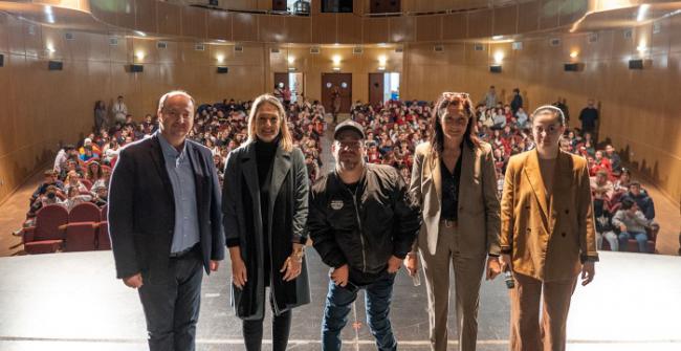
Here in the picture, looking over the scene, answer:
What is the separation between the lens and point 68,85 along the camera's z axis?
50.7 ft

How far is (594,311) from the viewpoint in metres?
4.16

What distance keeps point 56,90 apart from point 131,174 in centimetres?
1390

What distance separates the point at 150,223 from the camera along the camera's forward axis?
2.65m

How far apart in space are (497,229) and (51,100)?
1441 cm

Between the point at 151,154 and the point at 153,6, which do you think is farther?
the point at 153,6

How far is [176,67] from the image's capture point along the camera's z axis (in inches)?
815

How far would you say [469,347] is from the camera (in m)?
2.89

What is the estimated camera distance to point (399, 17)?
2067 centimetres

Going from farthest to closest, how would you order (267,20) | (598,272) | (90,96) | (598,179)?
1. (267,20)
2. (90,96)
3. (598,179)
4. (598,272)

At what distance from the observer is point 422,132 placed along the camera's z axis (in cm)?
1326

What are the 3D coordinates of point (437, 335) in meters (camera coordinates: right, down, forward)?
(0.51, 0.84, 2.92)

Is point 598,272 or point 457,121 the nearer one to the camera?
point 457,121

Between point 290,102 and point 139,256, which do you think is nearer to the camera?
point 139,256

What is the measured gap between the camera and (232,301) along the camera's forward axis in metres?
2.85

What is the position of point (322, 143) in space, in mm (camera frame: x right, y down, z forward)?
(-507, -899, 15484)

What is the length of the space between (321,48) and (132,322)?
1976cm

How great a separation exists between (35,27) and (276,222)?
1328cm

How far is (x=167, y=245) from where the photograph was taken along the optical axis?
2672 millimetres

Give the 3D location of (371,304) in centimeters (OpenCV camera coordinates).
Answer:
(16, 66, 285)

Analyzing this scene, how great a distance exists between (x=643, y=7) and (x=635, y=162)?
417 centimetres

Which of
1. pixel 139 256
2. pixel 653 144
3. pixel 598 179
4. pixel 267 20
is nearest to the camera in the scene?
pixel 139 256

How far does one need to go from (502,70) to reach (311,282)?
17.6 m
